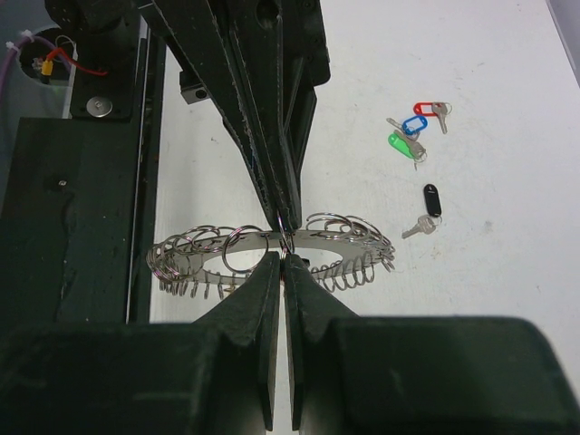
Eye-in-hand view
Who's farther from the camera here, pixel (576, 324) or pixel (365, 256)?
pixel (576, 324)
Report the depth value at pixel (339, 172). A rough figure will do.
around 48 cm
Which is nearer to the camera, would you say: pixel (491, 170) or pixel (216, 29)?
pixel (216, 29)
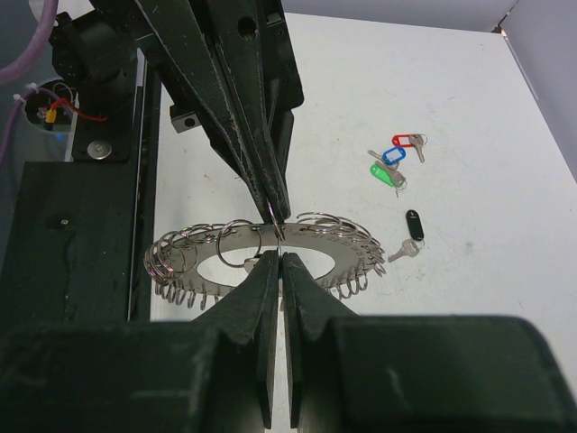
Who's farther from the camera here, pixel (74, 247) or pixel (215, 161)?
pixel (215, 161)
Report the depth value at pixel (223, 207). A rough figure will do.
around 47 cm
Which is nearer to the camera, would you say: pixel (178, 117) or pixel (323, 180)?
pixel (178, 117)
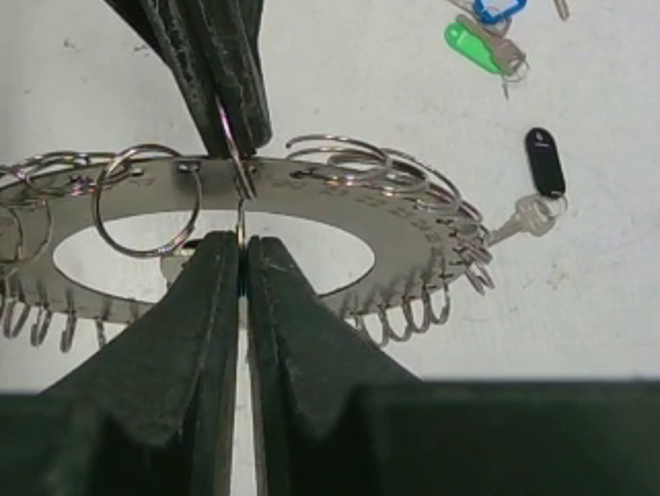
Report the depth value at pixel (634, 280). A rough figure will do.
around 52 cm
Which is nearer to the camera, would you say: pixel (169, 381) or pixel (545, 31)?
pixel (169, 381)
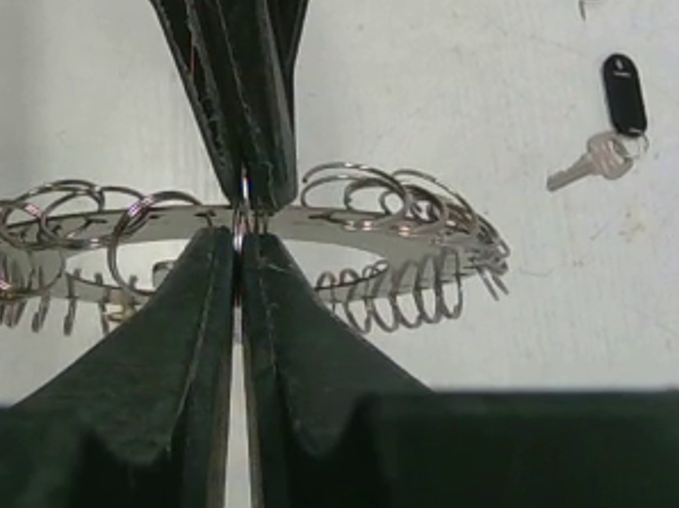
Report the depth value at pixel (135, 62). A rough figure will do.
around 43 cm
